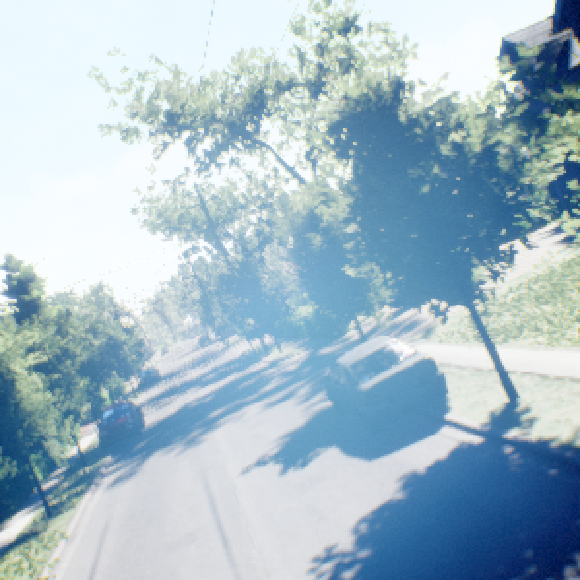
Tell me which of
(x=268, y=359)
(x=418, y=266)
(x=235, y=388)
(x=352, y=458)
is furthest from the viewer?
(x=268, y=359)

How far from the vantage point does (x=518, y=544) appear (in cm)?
763

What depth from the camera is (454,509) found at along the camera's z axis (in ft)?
29.9

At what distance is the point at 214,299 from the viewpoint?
6952 cm

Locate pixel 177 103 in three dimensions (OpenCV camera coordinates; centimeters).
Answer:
(-715, -1170, 3767)

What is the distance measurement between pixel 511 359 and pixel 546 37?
82.1 feet

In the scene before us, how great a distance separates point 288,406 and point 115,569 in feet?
32.2

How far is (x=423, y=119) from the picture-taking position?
12.4 metres

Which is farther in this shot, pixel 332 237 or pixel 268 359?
pixel 268 359

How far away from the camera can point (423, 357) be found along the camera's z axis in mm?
13690

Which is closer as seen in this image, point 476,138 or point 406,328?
point 476,138

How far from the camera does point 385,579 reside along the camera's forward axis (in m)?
7.96

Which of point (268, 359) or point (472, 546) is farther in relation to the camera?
point (268, 359)

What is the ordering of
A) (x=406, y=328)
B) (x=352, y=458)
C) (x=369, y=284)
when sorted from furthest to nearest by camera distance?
(x=406, y=328)
(x=369, y=284)
(x=352, y=458)

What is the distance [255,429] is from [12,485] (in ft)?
32.4

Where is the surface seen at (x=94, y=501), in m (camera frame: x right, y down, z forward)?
(-6.11, 6.49, 18.98)

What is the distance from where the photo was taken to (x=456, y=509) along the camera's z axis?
29.8 ft

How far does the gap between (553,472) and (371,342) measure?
6.62 metres

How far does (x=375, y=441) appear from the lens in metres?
13.6

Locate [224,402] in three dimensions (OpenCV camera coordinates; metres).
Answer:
(-3.12, 5.04, 28.31)

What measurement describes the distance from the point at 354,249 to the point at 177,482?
343 inches

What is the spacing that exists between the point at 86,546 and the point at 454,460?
8.93 m

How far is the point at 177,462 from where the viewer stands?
1957 cm
